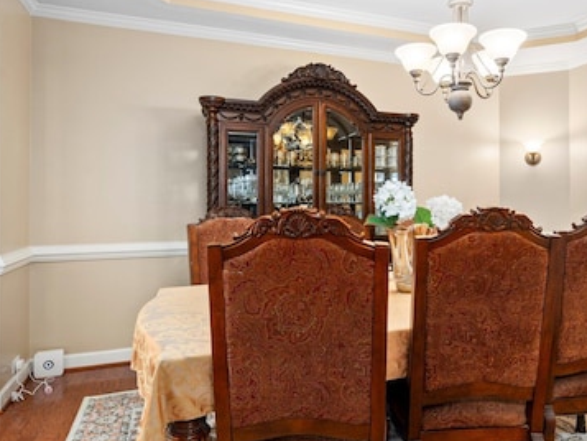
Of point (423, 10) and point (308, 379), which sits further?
point (423, 10)

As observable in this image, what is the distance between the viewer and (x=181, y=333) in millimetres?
1575

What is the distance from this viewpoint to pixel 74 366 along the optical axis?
141 inches

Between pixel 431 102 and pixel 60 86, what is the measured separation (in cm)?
298

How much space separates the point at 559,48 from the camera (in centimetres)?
400

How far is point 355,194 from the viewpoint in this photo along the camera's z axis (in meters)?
3.79

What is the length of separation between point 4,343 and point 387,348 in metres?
2.55

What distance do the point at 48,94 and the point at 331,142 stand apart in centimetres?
197

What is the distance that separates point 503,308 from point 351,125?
2542mm

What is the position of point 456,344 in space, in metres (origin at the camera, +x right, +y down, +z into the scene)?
(0.50, 0.38, 1.39)

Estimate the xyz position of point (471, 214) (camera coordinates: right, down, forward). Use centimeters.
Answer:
(52, -2, 134)

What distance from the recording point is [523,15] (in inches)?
146

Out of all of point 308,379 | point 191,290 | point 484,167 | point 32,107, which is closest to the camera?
point 308,379

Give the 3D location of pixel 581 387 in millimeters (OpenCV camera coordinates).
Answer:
(1066, 618, 1626)

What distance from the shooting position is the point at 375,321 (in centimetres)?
126

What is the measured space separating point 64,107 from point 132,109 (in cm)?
42

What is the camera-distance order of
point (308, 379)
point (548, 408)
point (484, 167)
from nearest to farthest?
point (308, 379)
point (548, 408)
point (484, 167)

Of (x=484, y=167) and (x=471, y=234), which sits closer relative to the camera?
(x=471, y=234)

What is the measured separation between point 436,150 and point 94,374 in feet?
10.9

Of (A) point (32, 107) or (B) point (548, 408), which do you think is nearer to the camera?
(B) point (548, 408)

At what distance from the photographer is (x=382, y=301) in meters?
1.25

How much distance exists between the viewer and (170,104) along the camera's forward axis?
3.79 m

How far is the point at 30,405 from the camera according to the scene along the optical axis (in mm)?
2987
